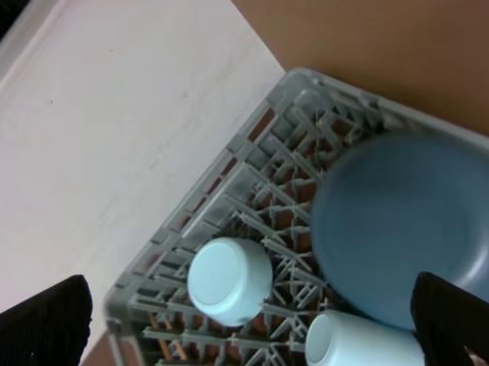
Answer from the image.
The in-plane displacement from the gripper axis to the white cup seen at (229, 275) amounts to 19 millimetres to the left and 202 millimetres down.
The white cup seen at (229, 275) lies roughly 321 millimetres from the fingertips.
